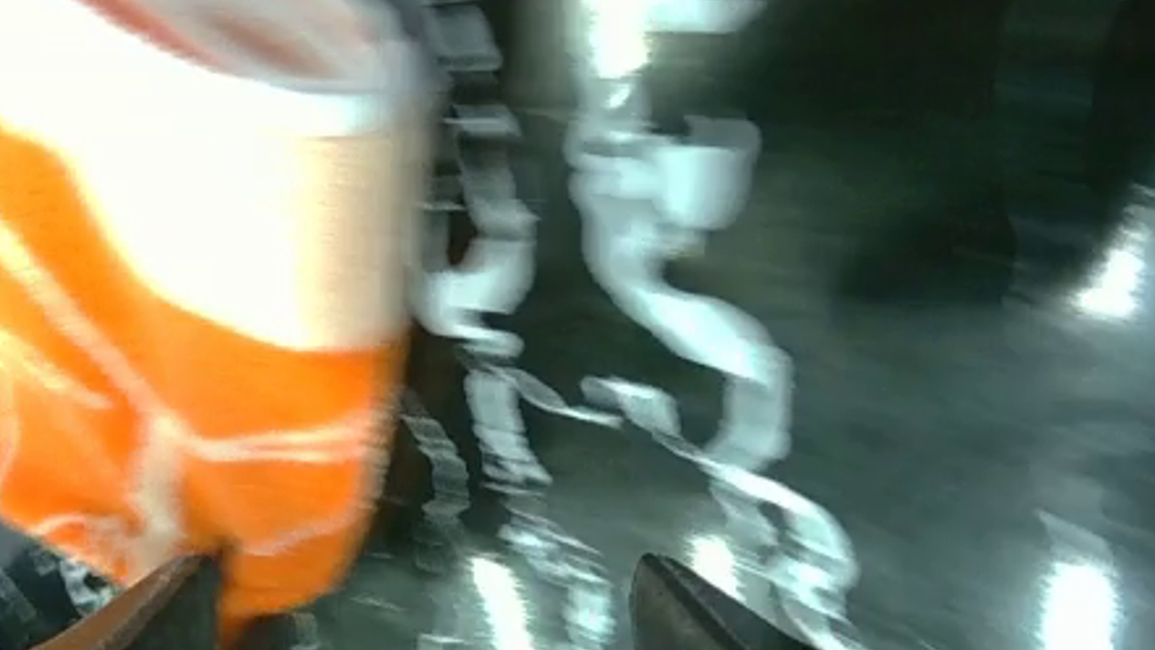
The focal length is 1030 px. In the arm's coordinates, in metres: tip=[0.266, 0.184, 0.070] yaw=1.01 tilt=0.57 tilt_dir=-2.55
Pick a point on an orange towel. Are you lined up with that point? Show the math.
Orange towel: pixel (11, 148)
Going straight down, the gripper lands at: (586, 372)
Error right in the image ≈ -0.108 m
Error up in the image ≈ 0.034 m
Image right, in the arm's axes = (cos(yaw), sin(yaw)) = (cos(1.01), sin(1.01)) = (0.532, 0.847)
Image up, in the arm's axes = (-sin(yaw), cos(yaw)) = (-0.847, 0.532)
Move = error right * image right + error up * image up = -0.108 * (0.532, 0.847) + 0.034 * (-0.847, 0.532) = (-0.086, -0.073) m
New position = tip + move = (0.266, 0.184) + (-0.086, -0.073) = (0.180, 0.111) m
Length of the move = sqrt((-0.086)^2 + (-0.073)^2) = 0.113 m
Lined up (within 0.02 m)? 0.113 >= 0.02, so no
